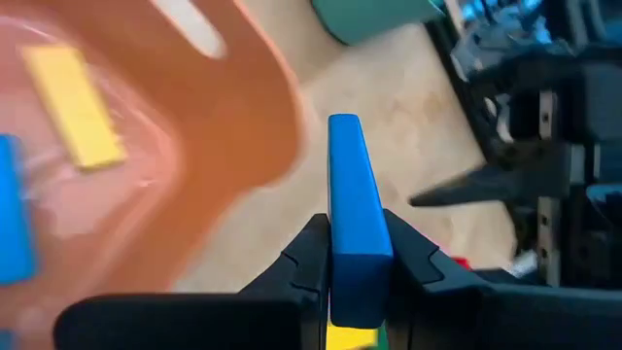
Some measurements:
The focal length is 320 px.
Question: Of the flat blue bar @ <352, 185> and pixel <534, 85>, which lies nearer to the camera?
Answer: The flat blue bar @ <352, 185>

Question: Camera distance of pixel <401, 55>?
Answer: 18.5in

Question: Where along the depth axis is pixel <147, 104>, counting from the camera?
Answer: 8.6in

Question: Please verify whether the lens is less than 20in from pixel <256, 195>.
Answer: Yes

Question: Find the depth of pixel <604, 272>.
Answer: 6.4in

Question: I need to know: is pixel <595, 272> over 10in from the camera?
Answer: No

